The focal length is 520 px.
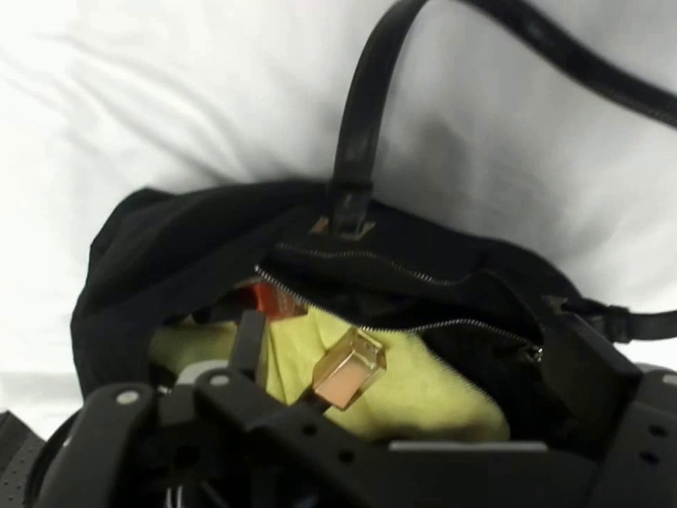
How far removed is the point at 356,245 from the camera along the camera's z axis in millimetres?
248

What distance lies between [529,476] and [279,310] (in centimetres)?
24.0

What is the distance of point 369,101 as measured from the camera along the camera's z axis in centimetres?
19.9

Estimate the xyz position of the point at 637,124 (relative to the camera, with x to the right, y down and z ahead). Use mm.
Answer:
(160, -69, 287)

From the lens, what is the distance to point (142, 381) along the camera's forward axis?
0.197m

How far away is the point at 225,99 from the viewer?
30.0 centimetres

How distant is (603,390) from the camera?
0.434 ft

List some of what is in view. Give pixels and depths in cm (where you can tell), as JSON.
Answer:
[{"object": "peach nail polish bottle", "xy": [347, 375], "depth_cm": 32.2}, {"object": "red bottle", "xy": [273, 300]}]

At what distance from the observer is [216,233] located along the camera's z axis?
0.237m

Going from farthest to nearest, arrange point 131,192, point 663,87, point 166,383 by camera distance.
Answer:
point 131,192 > point 663,87 > point 166,383

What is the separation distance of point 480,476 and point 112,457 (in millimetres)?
64

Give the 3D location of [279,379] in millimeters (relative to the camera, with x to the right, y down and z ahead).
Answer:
(-40, 84, 343)

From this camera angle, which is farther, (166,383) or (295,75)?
(295,75)

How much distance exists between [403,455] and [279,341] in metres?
0.249

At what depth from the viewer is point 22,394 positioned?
42.4 cm

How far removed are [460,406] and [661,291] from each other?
0.468ft

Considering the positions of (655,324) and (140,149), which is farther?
(140,149)

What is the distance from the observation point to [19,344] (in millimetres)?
407
